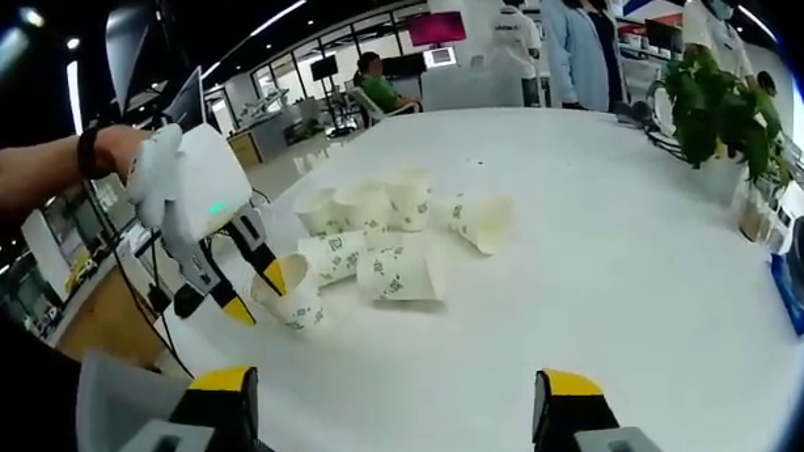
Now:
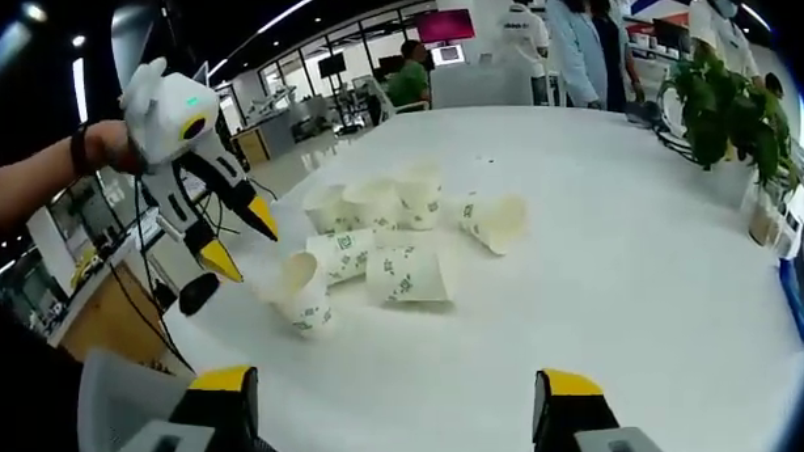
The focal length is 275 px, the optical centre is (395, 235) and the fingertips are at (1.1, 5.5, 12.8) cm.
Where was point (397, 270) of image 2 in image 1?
[386, 271]
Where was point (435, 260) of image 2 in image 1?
[423, 261]
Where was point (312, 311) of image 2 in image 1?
[304, 311]
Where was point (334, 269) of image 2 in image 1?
[326, 270]
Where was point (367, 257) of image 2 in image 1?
[357, 258]
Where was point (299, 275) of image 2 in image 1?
[291, 277]
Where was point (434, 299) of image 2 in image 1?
[424, 298]
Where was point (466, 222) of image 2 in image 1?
[455, 223]
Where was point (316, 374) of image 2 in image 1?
[309, 373]
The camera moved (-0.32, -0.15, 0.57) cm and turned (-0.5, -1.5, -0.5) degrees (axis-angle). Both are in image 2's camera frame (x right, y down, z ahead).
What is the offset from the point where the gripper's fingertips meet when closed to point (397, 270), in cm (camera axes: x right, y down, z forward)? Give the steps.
In image 1: (386, 271)
Lens distortion: small
With the camera's turn undone = (386, 271) rotated by (0.5, 1.5, 0.5) degrees = (393, 268)
Shift in x = 393 - 397 = -4 px, too small to triangulate
Depth ≈ 27.5 cm
Right of the camera = (x - centre x) * depth / focal length = (397 - 395) * 27.5 / 275 = 0.2 cm
Down from the camera = (y - centre y) * depth / focal length = (270 - 235) * 27.5 / 275 = 3.5 cm
From the fingertips = (right, down, depth) - fingertips = (0.2, 3.5, 27.5) - (1.1, 5.5, 12.8) = (-0.9, -2.0, 14.7) cm
Would the fingertips close on that exact spot? no
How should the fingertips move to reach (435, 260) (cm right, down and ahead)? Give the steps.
In image 1: (423, 261)
Lens distortion: small
With the camera's turn undone = (423, 261) rotated by (0.5, 1.5, 0.5) degrees = (430, 259)
Shift in x = 430 - 435 = -5 px, too small to triangulate
Depth ≈ 26.1 cm
Right of the camera = (x - centre x) * depth / focal length = (435 - 395) * 26.1 / 275 = 3.8 cm
Down from the camera = (y - centre y) * depth / focal length = (260 - 235) * 26.1 / 275 = 2.4 cm
From the fingertips = (right, down, depth) - fingertips = (3.8, 2.4, 26.1) - (1.1, 5.5, 12.8) = (2.7, -3.1, 13.3) cm
Would the fingertips close on that exact spot? no
